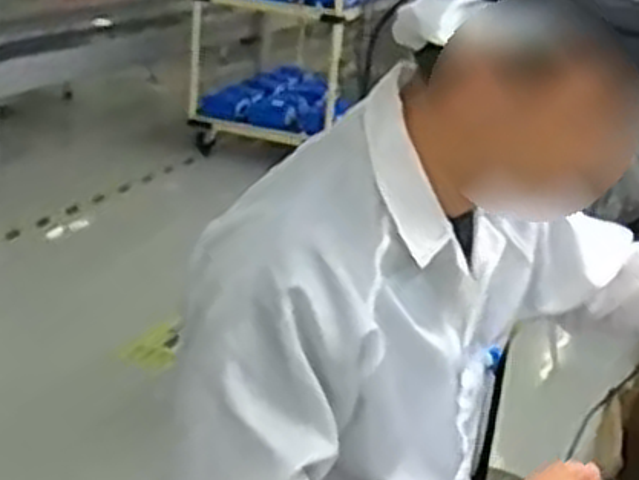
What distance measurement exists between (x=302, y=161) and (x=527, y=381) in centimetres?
164.2

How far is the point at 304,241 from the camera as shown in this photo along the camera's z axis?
852 millimetres

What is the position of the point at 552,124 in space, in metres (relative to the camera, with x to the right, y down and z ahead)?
(0.187, -0.093, 0.877)

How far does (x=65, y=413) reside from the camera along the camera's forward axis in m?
2.27

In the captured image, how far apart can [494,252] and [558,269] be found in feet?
0.67

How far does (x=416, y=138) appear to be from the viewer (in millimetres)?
896

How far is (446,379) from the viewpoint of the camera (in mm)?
981

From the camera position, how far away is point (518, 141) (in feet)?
2.93

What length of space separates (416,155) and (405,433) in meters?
0.24

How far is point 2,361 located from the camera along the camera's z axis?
7.696ft

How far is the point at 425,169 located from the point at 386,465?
0.814 feet

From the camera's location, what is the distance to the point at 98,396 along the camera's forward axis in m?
2.30

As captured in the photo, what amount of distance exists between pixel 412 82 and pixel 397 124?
6.0 cm

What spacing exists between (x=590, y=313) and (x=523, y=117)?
39.2cm

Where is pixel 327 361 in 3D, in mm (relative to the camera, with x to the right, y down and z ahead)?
(7, 91, 842)

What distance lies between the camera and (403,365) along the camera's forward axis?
36.74 inches

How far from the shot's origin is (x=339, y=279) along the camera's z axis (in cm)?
85.2

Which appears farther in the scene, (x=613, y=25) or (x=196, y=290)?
(x=196, y=290)

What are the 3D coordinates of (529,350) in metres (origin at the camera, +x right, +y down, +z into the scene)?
(0.471, 0.246, 2.450)
